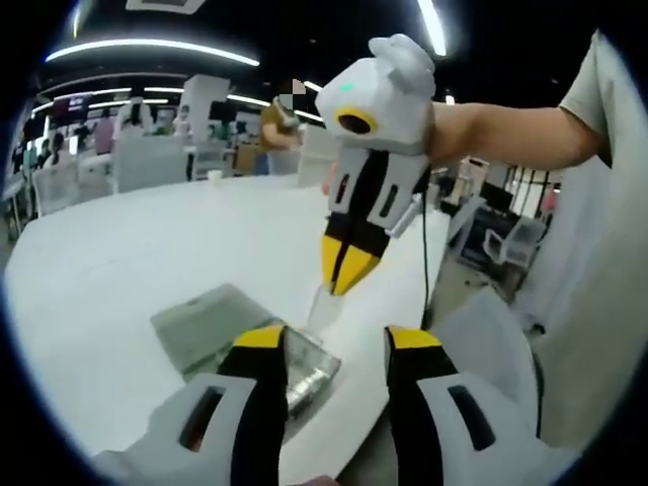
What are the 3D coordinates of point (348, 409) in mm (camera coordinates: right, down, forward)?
(20, 224, 210)

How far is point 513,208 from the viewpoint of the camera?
3430 millimetres

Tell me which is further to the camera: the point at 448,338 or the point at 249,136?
the point at 249,136

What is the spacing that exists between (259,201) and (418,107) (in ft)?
2.741

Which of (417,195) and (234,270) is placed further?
(234,270)

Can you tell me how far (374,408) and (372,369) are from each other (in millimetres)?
70

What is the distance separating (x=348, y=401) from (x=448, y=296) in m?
2.179

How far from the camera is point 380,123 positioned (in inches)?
4.71

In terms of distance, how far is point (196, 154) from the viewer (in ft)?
7.413

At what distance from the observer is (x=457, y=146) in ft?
0.522

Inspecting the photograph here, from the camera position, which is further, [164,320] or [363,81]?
[164,320]

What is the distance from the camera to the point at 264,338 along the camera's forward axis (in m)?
0.090

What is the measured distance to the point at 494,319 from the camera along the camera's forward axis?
22.0 cm

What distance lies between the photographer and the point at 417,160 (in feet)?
0.477

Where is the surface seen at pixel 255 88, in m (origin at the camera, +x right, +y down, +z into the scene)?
(-1.885, -3.558, 4.090)

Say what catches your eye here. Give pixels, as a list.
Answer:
- thin clear divider (318, 305)

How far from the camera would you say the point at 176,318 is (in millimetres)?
244

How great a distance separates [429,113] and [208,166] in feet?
9.947
